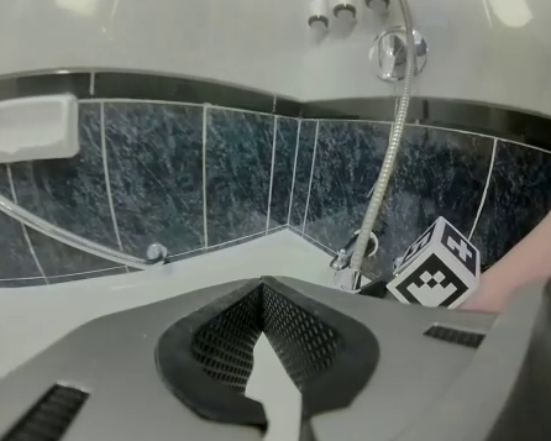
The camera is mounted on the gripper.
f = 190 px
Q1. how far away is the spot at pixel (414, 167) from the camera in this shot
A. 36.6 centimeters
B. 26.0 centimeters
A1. A.

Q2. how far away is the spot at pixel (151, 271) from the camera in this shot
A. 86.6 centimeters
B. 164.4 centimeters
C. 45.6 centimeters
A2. C.

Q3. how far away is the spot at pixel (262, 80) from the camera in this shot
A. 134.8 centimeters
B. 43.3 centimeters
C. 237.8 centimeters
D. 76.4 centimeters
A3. B.

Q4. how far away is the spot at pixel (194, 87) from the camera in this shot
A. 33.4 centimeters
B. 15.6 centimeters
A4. A.

